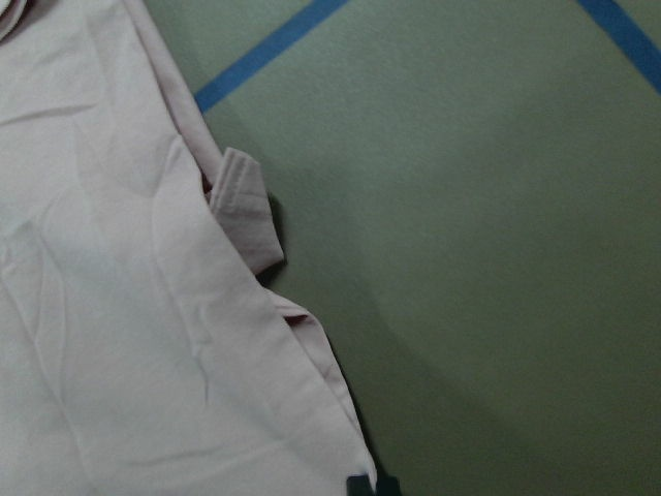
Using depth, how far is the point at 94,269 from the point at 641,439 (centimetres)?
21.5 centimetres
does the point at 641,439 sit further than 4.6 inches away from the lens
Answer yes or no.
yes
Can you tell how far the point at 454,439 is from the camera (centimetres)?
17.4 centimetres
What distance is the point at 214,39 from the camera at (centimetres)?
20.5 centimetres
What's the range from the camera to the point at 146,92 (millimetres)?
202 millimetres
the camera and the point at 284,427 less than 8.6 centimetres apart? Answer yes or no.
no
